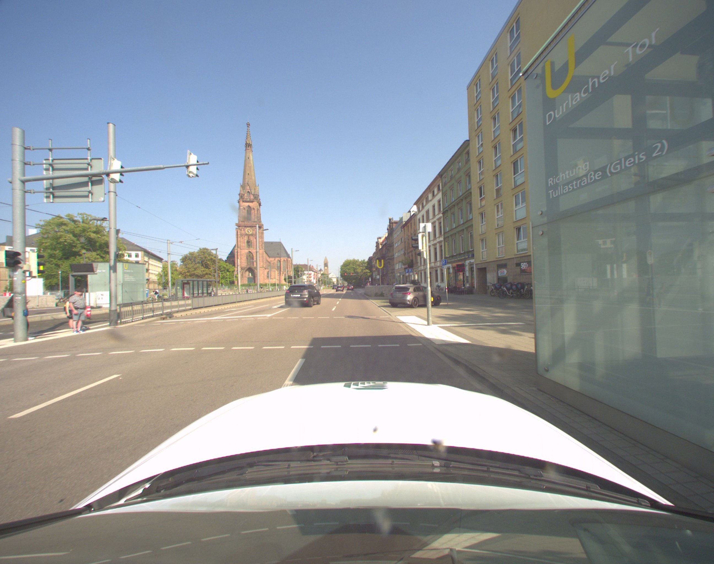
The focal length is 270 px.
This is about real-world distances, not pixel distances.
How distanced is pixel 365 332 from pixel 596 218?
6.38 m

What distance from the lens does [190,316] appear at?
618 inches

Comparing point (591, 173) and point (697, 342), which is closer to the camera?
point (697, 342)

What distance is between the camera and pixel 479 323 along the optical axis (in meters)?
9.73

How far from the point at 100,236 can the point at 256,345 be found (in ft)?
304

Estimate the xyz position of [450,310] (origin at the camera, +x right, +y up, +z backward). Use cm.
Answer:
(495, -165, -1498)

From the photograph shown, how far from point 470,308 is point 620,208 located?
14042mm

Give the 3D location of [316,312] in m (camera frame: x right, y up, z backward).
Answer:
(-2.47, -1.73, -14.44)

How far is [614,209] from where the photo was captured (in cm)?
247

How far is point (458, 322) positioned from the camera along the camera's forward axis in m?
9.97

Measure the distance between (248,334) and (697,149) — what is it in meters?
8.85

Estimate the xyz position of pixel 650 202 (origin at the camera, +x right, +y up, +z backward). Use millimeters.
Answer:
(2330, 619, -2160)

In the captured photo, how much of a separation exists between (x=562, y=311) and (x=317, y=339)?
5.55 m

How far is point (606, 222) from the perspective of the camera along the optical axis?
8.30ft

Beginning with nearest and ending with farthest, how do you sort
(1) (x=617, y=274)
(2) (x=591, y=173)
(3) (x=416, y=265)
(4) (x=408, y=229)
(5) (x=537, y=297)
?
(1) (x=617, y=274) < (2) (x=591, y=173) < (5) (x=537, y=297) < (3) (x=416, y=265) < (4) (x=408, y=229)

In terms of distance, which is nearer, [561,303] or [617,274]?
[617,274]

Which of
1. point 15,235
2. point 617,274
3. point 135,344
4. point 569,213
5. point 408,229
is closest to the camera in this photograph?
point 617,274

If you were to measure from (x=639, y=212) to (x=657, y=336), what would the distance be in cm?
102

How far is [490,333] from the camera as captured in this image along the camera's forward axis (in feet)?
25.3

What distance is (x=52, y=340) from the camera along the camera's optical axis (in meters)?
8.83

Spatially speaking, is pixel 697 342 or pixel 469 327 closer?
pixel 697 342

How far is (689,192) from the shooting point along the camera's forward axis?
6.38 ft

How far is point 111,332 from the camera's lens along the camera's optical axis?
10.1 metres
